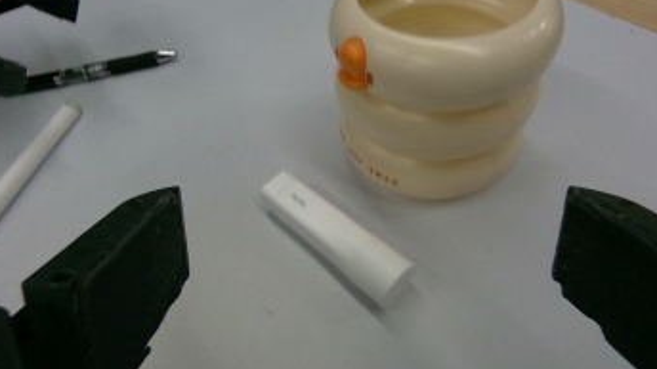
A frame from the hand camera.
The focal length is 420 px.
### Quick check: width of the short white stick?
0.021 meters

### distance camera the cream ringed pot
0.162 meters

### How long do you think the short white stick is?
0.087 meters

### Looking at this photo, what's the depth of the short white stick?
0.198 meters

